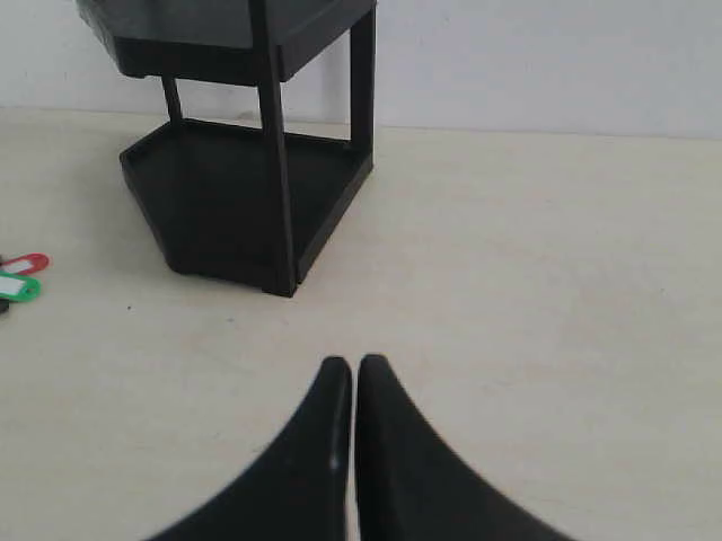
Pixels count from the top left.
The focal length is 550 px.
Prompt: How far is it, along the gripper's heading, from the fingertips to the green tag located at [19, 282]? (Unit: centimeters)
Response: approximately 28.2 centimeters

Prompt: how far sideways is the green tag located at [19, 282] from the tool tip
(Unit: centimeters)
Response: 24.7 centimeters left

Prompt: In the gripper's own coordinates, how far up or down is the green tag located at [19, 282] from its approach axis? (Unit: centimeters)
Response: 9.7 centimeters down

